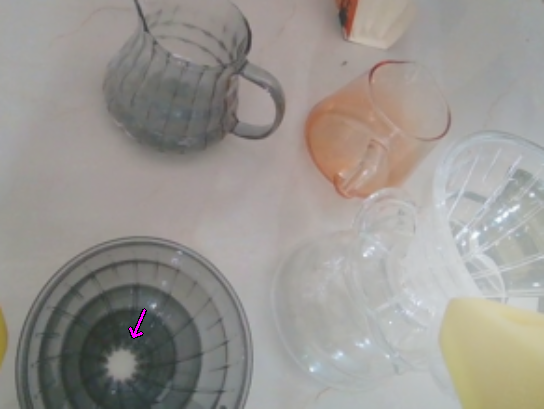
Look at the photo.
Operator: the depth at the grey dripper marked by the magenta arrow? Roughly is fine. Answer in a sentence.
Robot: Measured from the camera, the grey dripper marked by the magenta arrow is 258 mm away.
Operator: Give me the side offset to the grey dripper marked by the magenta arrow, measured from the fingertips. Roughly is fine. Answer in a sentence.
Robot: The off-center distance of the grey dripper marked by the magenta arrow from the gripper centerline is 51 mm to the left.
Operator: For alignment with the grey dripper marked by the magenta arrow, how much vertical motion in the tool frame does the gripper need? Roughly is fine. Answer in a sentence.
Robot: To line the gripper up with the grey dripper marked by the magenta arrow in its own frame, it must move 136 mm down.
